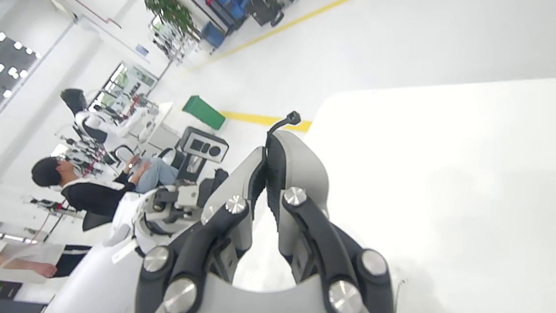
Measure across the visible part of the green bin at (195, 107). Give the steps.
True size ≈ 48.6 cm
Edges: (187, 101), (223, 122)
Apparent size = √((223 − 187)² + (122 − 101)²) = 42 px
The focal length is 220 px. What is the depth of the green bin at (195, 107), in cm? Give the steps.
Depth = focal length × true size ÷ apparent size = 220 × 48.6 ÷ 42 = 254.6 cm
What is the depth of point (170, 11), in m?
4.71
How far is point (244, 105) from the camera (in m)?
2.58
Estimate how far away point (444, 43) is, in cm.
119.3
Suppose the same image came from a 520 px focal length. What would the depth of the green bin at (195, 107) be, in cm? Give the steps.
Depth = focal length × true size ÷ apparent size = 520 × 48.6 ÷ 42 = 601.7 cm
